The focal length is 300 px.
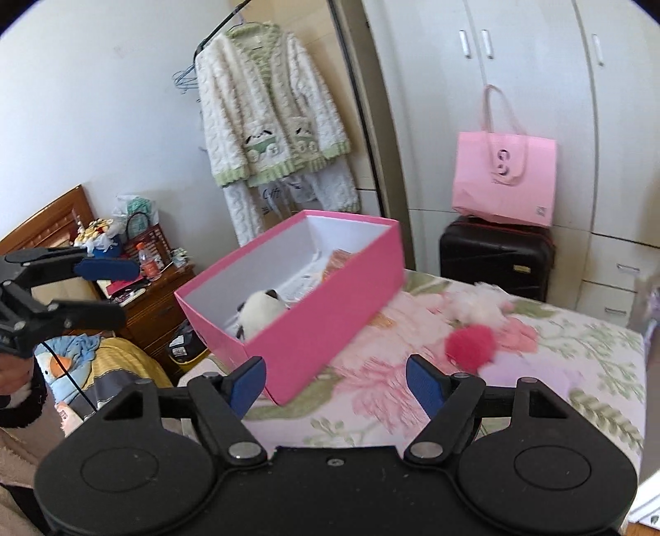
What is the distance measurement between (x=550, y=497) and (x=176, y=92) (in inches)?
69.09

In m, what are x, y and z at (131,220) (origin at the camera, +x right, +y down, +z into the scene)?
(-0.933, -0.332, 1.168)

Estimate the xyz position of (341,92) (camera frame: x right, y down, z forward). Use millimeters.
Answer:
(30, -832, 1090)

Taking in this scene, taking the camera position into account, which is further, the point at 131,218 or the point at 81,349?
the point at 131,218

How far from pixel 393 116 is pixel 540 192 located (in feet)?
1.853

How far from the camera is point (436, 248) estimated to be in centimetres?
116.3

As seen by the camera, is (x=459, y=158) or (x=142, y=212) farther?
(x=142, y=212)

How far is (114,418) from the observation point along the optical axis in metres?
0.060

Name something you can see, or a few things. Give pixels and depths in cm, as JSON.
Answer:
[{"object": "white plush", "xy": [262, 307], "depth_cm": 39.5}]

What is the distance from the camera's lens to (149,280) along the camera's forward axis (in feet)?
3.723

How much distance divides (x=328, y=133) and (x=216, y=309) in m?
0.916

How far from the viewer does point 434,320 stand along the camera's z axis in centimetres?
40.6

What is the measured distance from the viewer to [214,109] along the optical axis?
851 mm

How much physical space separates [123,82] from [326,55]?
98.7 centimetres

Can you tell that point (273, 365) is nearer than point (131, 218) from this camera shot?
Yes

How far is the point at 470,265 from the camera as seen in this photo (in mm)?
856

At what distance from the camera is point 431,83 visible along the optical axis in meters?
0.787

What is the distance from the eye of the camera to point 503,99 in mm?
683
